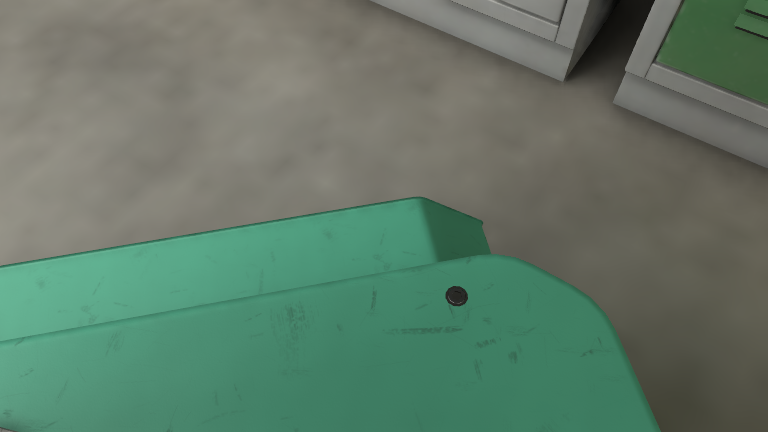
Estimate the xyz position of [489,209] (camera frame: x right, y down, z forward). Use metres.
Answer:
(0.095, -0.006, 0.541)

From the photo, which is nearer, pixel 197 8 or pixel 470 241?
pixel 470 241

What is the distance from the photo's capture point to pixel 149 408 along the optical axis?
0.206 meters

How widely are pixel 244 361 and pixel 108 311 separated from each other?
16.7 centimetres

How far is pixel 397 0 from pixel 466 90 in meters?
0.145

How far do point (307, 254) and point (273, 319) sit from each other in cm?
14.1

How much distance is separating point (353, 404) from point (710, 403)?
0.354 meters

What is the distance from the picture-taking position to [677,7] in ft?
1.628

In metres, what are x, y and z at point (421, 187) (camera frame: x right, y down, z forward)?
(0.035, -0.026, 0.554)

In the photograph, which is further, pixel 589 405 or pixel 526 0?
pixel 526 0

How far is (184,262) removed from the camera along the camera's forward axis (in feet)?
1.184

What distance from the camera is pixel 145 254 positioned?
36.4 centimetres

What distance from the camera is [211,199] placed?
0.546 metres

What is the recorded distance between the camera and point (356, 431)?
0.662 ft

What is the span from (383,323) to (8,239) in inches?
17.42

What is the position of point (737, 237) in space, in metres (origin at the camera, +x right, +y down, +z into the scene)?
(0.308, 0.019, 0.525)

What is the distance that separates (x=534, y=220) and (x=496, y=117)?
12.5cm

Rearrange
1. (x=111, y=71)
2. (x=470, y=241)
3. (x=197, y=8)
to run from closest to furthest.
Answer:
(x=470, y=241)
(x=111, y=71)
(x=197, y=8)

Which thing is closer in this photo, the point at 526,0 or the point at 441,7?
the point at 526,0

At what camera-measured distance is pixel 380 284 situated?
0.232m

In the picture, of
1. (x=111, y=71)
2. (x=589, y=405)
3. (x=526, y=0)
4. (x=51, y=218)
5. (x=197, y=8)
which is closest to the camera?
(x=589, y=405)

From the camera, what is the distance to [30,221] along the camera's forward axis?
53.3cm

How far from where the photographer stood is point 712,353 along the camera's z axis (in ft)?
1.529
